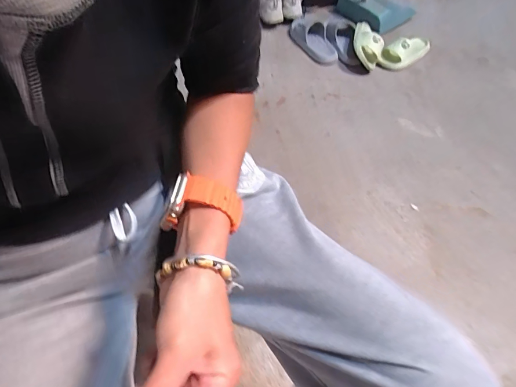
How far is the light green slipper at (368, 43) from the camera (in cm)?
118.3
